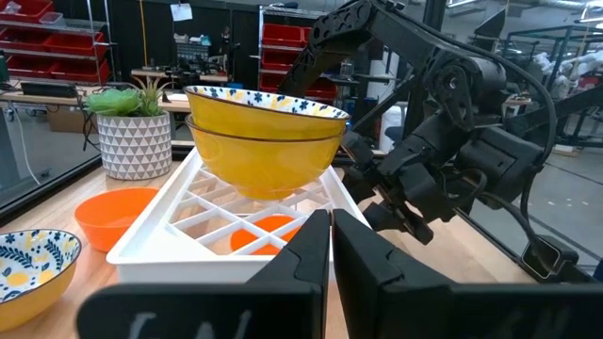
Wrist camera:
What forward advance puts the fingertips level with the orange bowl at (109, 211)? 0.291 meters
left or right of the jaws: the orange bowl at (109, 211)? Left
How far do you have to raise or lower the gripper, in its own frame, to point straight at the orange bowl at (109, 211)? 0.145 meters down
